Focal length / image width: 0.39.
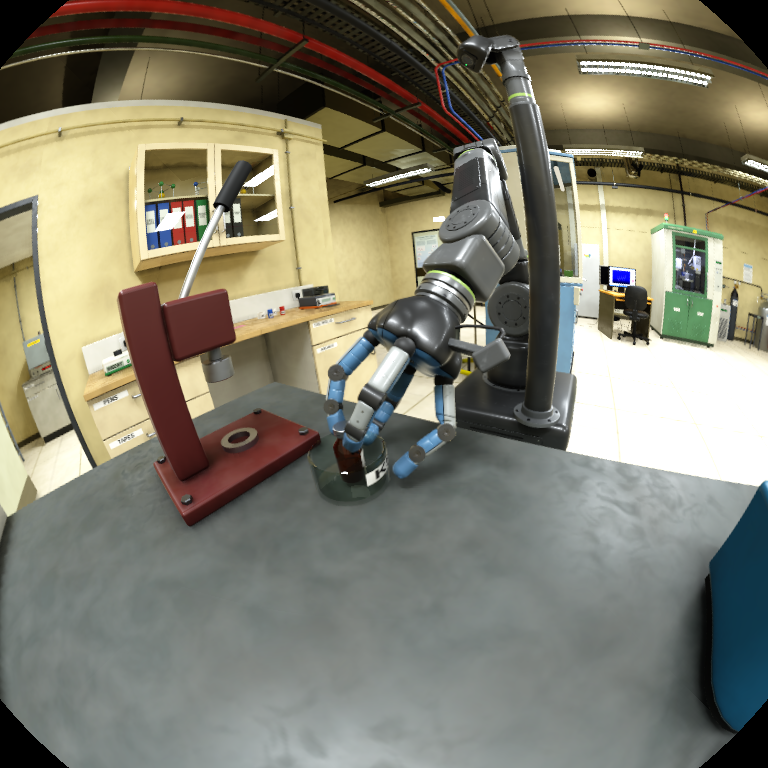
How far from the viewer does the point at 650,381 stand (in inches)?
91.55

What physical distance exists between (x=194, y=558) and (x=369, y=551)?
0.163 meters

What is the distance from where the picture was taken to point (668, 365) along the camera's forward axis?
104.13 inches

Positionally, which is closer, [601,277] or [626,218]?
[601,277]

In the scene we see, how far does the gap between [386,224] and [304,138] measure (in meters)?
6.847

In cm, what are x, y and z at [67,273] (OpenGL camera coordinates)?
(-184.4, 64.4, -94.7)

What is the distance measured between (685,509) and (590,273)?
270.39 inches

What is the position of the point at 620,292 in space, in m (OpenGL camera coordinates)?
(4.043, 1.564, -3.833)

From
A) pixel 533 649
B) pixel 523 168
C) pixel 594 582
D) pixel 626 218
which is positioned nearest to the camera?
pixel 533 649

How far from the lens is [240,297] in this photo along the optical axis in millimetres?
2000

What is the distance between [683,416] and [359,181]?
22.487ft

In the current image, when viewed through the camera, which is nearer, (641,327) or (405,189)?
(641,327)

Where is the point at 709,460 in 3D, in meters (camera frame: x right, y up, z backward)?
(2.217, -0.521, -1.112)

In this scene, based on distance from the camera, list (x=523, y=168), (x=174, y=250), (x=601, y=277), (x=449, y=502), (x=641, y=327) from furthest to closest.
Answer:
(x=601, y=277) → (x=641, y=327) → (x=174, y=250) → (x=523, y=168) → (x=449, y=502)

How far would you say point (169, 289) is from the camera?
5.077 ft

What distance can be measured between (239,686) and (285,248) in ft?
8.539

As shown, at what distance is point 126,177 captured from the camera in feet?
3.484

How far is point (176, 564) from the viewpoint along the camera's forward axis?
0.192m

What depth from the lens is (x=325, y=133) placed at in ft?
9.566

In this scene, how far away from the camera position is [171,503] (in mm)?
270

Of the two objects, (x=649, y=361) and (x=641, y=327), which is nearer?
(x=649, y=361)

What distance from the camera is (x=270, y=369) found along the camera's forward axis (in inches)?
86.78

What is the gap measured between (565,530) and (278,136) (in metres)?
2.992
